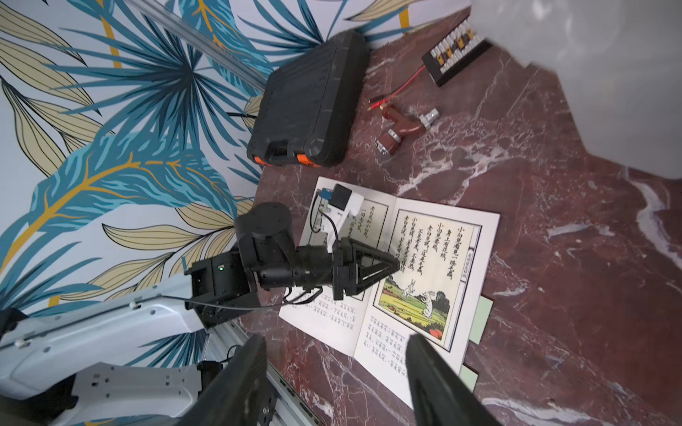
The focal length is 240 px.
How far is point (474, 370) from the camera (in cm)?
28.7
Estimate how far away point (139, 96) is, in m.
0.623
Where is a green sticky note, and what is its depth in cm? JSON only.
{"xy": [484, 306], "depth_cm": 29.6}
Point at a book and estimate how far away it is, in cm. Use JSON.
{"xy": [439, 238], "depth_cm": 35.3}
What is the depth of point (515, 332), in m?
0.270
